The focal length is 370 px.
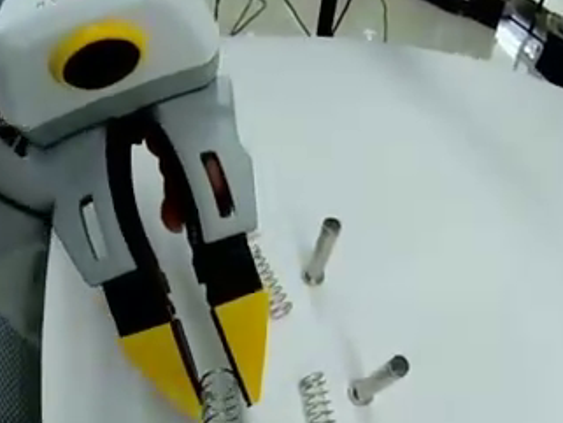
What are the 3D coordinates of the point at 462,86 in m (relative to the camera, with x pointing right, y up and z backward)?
(0.298, 0.213, -0.534)

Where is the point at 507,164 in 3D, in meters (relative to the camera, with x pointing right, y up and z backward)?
(0.292, 0.075, -0.413)

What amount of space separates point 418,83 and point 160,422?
0.525 m

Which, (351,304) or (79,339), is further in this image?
(351,304)

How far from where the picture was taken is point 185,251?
261 mm

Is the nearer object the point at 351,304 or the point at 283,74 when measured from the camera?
the point at 351,304

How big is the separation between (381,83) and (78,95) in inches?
17.88

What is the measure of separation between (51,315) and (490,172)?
45.8cm

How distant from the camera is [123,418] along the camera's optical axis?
177mm

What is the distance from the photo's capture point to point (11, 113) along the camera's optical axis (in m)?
0.085

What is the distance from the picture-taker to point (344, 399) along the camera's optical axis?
206 millimetres

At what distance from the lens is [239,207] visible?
0.455 ft

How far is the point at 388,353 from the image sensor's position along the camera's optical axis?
23.0 centimetres

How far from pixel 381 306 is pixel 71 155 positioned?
21.8 centimetres

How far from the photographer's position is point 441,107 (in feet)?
1.525

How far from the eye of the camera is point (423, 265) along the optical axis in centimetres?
28.4

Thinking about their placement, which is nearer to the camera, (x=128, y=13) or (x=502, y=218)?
(x=128, y=13)
